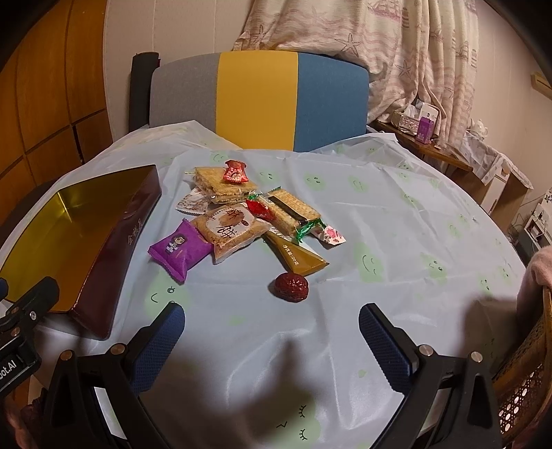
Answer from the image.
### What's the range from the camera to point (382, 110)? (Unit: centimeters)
108.5 centimeters.

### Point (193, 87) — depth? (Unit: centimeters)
82.8 centimeters.

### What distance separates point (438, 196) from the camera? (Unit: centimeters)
42.8 centimeters.

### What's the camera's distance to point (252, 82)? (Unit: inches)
32.9 inches.

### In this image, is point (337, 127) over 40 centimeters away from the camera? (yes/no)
Yes.

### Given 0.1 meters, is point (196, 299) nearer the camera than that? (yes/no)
No.

